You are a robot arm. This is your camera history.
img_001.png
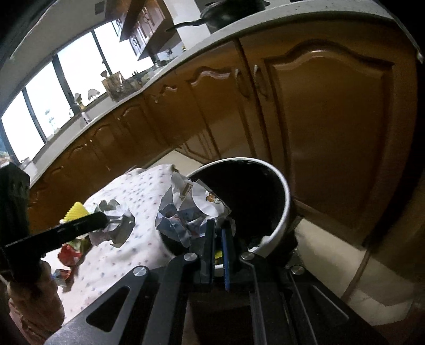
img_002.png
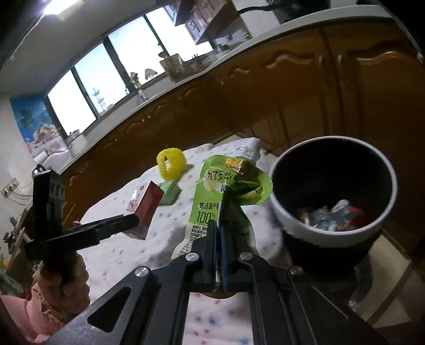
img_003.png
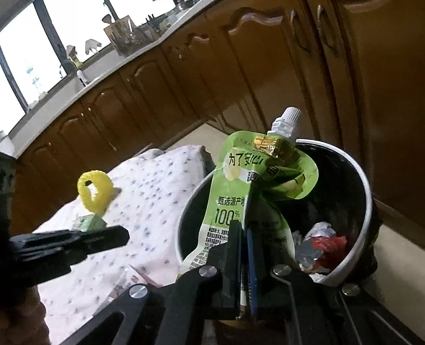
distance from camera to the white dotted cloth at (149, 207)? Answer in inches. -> 14.0 inches.
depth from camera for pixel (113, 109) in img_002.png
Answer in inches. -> 67.5 inches.
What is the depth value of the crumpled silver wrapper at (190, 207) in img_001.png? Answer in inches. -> 5.0 inches.
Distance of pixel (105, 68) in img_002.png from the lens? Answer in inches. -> 58.1 inches.
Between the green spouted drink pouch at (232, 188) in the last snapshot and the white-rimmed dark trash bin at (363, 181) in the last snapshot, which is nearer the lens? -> The green spouted drink pouch.
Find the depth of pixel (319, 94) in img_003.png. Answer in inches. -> 18.8 inches.
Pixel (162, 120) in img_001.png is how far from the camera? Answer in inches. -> 52.5 inches.
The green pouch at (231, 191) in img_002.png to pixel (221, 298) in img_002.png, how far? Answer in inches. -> 3.5 inches.
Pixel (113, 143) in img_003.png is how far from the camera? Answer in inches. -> 61.4 inches.
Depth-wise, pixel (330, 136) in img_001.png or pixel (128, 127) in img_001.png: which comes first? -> Pixel (330, 136) in img_001.png.
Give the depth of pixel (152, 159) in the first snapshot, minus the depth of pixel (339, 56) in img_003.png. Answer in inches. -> 51.3 inches.
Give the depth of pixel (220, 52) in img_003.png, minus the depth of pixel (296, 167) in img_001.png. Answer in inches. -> 10.4 inches.
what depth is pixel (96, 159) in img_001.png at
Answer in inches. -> 50.8 inches.
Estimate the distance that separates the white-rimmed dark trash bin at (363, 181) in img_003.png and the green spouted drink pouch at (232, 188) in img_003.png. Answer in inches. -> 4.9 inches.
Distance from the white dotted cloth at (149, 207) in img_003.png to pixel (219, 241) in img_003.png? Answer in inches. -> 9.8 inches.
